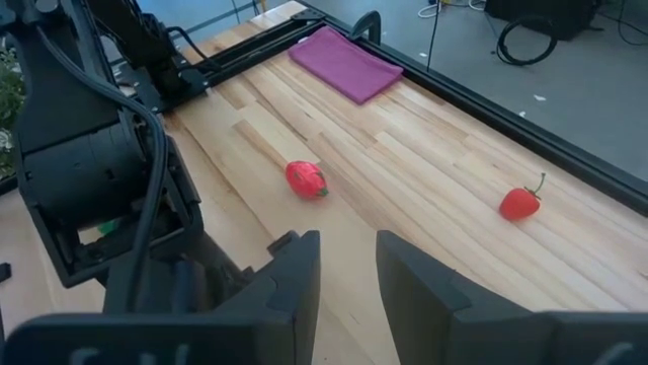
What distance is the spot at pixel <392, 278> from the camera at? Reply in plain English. From the lens, the spot at pixel <392, 278> is about 8.8 cm away.
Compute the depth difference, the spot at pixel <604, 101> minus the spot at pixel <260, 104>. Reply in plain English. Seen from the camera, the spot at pixel <604, 101> lies further off than the spot at pixel <260, 104> by about 109.0 cm.
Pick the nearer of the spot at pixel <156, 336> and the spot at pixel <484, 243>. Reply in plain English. Between the spot at pixel <156, 336> and the spot at pixel <484, 243>, the one more in the foreground is the spot at pixel <156, 336>.
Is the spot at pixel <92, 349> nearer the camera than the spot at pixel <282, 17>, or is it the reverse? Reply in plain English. Of the spot at pixel <92, 349> and the spot at pixel <282, 17>, the shallower in depth is the spot at pixel <92, 349>.
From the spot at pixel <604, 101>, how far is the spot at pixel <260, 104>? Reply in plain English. The Euclidean distance from the spot at pixel <604, 101> to the spot at pixel <260, 104> measures 196.8 cm.
